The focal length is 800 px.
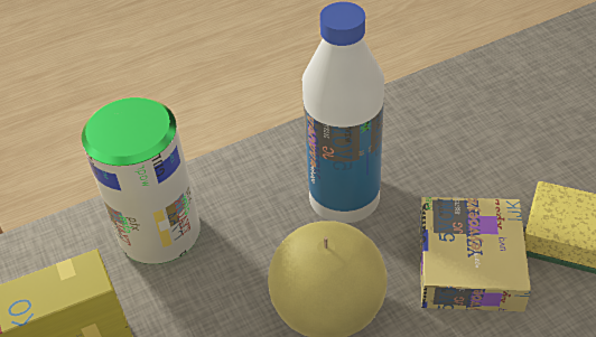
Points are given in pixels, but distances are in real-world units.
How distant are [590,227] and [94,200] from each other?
15.64 inches

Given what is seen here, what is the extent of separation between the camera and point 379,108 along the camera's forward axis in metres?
0.57

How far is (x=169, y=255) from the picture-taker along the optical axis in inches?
24.20

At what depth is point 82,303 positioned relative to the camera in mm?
495

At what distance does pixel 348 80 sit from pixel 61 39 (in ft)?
5.26

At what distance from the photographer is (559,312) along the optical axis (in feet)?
1.89

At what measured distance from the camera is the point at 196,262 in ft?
2.04

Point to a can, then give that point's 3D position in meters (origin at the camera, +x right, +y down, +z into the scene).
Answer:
[142,178], at (-0.106, 0.007, 0.547)

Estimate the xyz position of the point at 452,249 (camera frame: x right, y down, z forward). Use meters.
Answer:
(0.113, 0.059, 0.583)

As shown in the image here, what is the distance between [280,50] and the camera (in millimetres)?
1923

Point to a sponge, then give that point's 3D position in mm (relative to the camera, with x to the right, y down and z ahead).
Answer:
(587, 232), at (214, 47, 586)

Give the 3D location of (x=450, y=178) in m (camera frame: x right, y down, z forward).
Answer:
(0.128, 0.009, 0.668)

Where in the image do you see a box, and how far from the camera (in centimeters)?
[473,254], 57.9 centimeters

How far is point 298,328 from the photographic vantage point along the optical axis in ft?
1.77

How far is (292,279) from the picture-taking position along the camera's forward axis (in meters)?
0.53

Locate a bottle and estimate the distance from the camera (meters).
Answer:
[343, 118], 0.555 meters
